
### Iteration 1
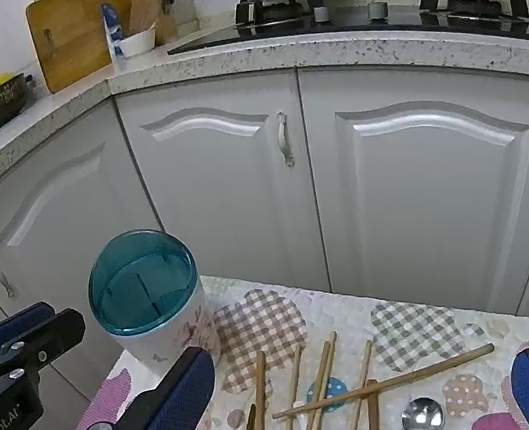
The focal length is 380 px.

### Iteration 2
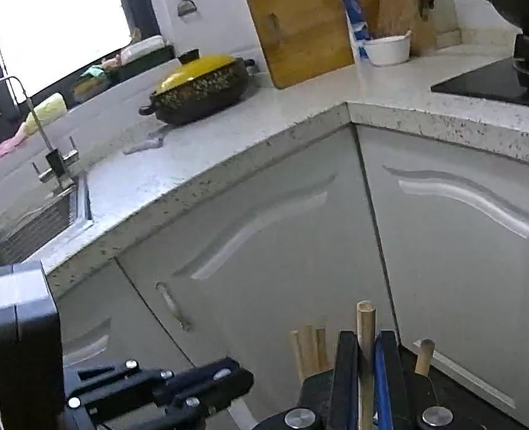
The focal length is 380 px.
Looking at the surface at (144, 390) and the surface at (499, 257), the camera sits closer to the surface at (144, 390).
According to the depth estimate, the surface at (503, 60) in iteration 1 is 415 mm from the camera.
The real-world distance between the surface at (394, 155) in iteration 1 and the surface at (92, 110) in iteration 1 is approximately 635 mm.
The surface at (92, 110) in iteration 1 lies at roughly 752 mm from the camera.
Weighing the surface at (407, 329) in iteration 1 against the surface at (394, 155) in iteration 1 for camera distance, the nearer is the surface at (407, 329) in iteration 1.
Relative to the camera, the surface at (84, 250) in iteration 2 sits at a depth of 486 mm.
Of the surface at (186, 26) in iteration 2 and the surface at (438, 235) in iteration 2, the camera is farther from the surface at (186, 26) in iteration 2.
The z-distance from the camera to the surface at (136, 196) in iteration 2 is 566 mm.
